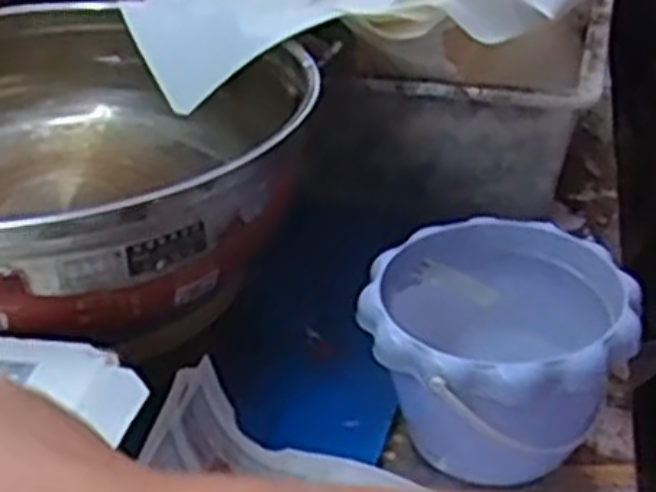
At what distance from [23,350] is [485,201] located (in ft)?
1.356

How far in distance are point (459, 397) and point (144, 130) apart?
32.8 cm

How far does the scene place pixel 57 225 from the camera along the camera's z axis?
501mm

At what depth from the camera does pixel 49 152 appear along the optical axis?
2.358 feet

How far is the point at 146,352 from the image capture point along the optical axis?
23.41 inches

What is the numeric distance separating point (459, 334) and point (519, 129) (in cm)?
19.8

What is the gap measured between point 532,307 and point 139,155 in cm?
28.7

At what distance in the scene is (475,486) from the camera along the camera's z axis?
611mm

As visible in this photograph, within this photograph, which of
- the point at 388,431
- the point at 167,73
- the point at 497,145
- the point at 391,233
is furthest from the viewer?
the point at 391,233

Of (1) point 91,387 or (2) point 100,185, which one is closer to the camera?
(1) point 91,387

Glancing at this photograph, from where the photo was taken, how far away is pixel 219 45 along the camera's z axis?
69.0 centimetres

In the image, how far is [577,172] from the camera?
91.1 centimetres

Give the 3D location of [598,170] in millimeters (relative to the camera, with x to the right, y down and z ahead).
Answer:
(251, -70, 936)

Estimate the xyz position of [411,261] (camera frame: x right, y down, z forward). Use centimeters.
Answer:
(5.2, 0.9, 63.4)

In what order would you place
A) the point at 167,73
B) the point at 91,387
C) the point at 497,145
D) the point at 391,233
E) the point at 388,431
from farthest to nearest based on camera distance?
the point at 391,233
the point at 497,145
the point at 167,73
the point at 388,431
the point at 91,387

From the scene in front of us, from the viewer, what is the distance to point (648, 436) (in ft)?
4.501

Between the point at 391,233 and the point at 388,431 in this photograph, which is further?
the point at 391,233

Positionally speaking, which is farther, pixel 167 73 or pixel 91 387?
pixel 167 73

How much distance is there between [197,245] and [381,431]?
0.183m

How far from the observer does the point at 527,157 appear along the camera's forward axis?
0.779m

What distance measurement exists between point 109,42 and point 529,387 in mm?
406

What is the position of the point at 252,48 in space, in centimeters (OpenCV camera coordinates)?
(-5.0, -13.1, 68.6)

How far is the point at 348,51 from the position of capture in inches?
29.04
